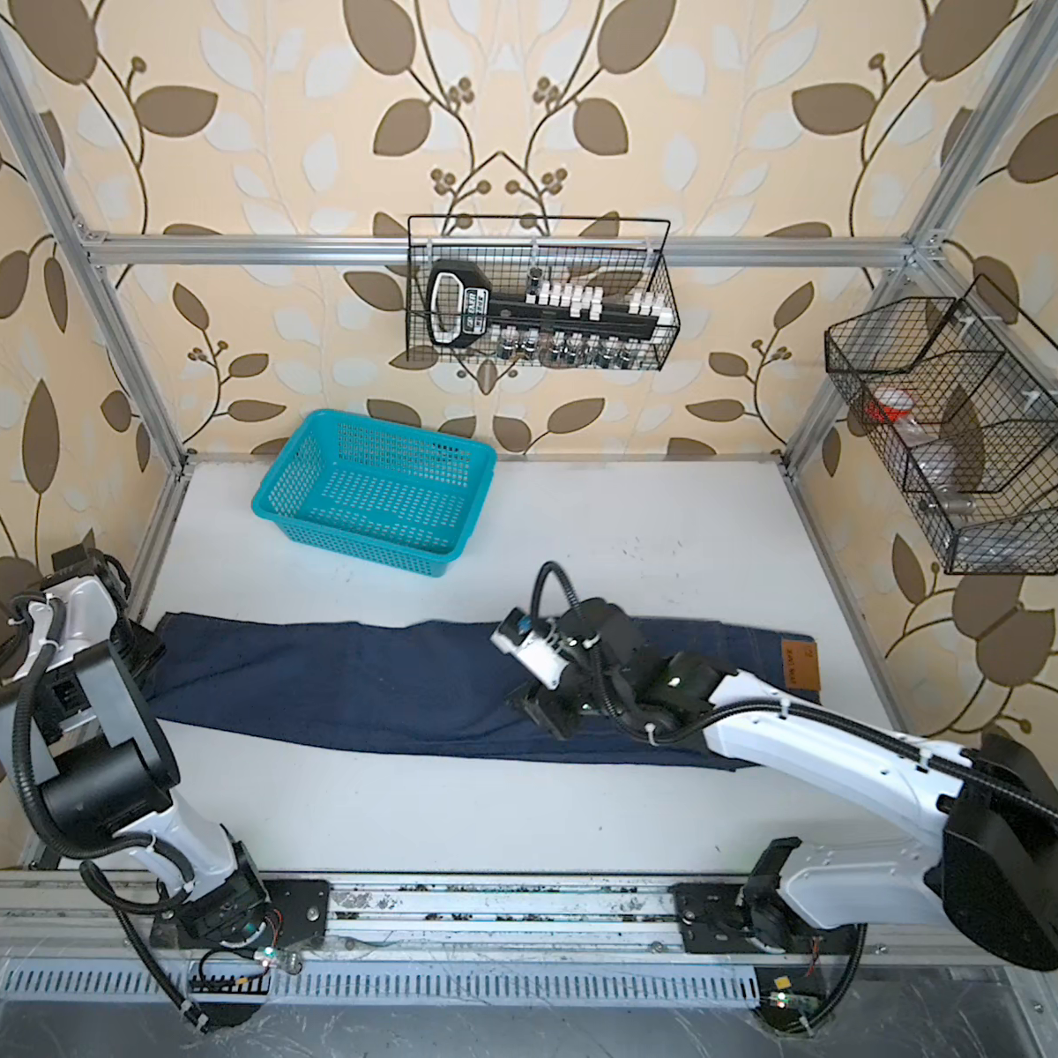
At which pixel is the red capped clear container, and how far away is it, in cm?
(892, 405), 82.4 cm
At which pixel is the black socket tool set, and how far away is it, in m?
(540, 324), 0.860 m
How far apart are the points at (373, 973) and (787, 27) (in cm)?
117.1
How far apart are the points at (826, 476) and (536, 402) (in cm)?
55.0
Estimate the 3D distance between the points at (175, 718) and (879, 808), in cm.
82.0
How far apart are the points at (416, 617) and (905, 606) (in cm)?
74.0
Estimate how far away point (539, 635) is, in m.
0.705
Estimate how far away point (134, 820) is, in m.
0.507
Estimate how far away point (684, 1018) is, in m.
0.696
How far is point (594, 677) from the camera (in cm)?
65.3
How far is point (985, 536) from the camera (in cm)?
64.8
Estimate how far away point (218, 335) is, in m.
1.069
